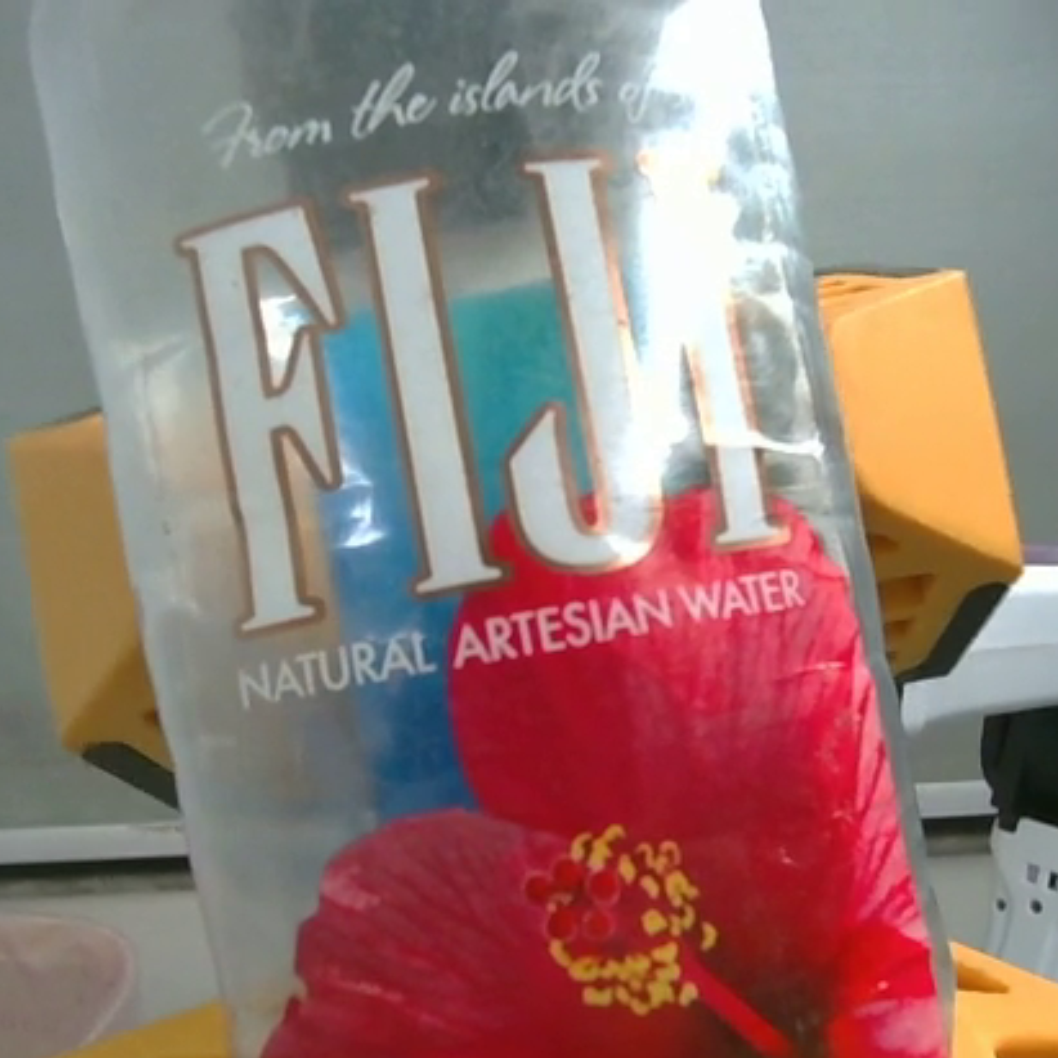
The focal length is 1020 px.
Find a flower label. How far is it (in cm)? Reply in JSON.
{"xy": [490, 521], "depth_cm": 6.0}
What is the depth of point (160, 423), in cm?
6.6
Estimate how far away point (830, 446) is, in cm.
6.7
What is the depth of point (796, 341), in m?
0.067
